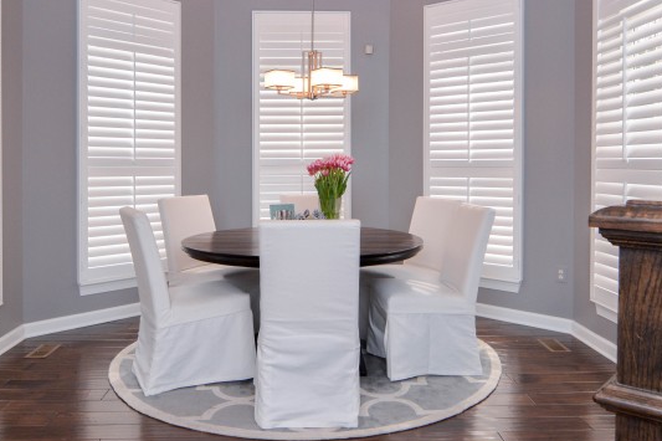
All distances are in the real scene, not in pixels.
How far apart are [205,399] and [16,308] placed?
5.69ft

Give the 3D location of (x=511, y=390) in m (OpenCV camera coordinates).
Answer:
(0.93, 0.87, 3.32)

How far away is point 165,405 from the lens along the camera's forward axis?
3108mm

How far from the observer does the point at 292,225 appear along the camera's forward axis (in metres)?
2.69

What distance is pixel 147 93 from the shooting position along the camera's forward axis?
4691mm

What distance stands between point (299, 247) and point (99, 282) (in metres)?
2.42

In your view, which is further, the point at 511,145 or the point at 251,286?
the point at 511,145

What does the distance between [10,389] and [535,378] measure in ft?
9.12

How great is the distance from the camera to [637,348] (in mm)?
672

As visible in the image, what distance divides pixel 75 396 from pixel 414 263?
7.32 feet

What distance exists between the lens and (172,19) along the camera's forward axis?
482cm

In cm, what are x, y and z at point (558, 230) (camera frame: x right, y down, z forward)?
(160, 6, 444)

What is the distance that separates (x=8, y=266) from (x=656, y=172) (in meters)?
3.87

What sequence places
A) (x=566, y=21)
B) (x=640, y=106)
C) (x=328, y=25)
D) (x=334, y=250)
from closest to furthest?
(x=334, y=250)
(x=640, y=106)
(x=566, y=21)
(x=328, y=25)

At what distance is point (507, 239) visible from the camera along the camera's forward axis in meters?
4.65

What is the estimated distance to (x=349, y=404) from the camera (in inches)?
114

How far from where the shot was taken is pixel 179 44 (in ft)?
16.0

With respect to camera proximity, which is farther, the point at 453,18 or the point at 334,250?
the point at 453,18

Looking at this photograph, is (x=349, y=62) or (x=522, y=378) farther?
(x=349, y=62)

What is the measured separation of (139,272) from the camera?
3.24 m

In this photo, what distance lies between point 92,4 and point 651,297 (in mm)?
4497

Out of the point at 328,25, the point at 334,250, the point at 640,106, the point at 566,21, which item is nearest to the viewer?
the point at 334,250

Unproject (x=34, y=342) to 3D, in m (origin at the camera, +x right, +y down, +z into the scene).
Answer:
(-1.93, 0.78, 4.18)
